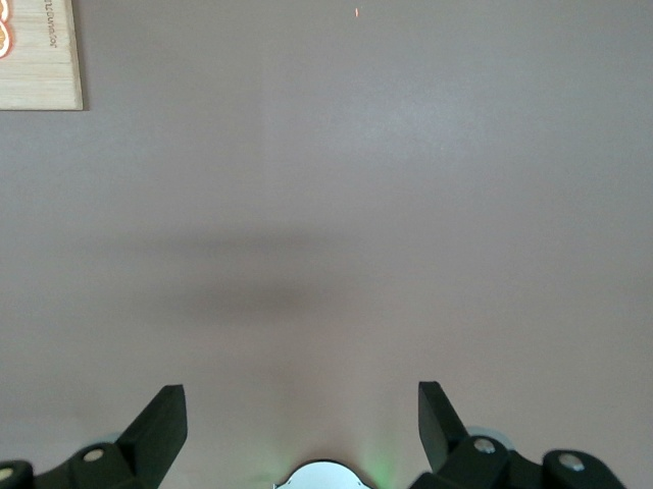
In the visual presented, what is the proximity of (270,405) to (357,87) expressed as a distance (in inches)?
21.54

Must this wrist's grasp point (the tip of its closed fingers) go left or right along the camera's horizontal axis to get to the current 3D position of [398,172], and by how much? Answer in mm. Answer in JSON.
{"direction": "right", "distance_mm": 117}

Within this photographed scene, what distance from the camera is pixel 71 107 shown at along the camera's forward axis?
58.6cm

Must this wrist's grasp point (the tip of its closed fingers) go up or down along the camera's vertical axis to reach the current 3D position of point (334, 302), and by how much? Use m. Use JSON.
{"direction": "down", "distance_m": 0.032}

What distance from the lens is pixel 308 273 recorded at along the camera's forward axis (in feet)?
2.101

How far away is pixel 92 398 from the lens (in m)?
0.699

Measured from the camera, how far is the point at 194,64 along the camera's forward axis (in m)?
0.581

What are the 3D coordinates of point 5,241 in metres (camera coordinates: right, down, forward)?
(-0.533, -0.007, 0.644)

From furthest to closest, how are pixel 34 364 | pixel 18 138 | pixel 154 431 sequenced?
pixel 34 364 > pixel 18 138 > pixel 154 431

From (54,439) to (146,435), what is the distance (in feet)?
2.652

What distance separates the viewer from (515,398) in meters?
0.674

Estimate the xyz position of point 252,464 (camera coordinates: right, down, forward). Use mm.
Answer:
(-140, 399, 717)

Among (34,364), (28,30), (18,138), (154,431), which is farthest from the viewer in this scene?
(34,364)

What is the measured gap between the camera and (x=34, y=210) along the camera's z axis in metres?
0.632

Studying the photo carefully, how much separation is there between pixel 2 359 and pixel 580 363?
0.996 metres

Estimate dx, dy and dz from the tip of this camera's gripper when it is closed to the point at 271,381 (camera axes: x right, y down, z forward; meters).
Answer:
(-0.088, 0.175, 0.518)

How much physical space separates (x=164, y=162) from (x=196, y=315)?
0.254 metres

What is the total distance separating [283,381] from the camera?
0.681 meters

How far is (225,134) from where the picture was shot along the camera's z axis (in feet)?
1.968

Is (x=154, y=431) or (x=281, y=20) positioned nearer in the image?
(x=154, y=431)

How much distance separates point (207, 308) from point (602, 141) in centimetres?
66.9

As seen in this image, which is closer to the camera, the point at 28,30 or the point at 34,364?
the point at 28,30

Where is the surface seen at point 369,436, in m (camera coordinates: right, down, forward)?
(0.072, 0.339, 0.697)

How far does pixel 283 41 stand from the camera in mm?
571

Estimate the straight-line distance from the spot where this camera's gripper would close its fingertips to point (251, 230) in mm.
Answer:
486

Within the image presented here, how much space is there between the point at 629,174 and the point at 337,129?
44.8 cm
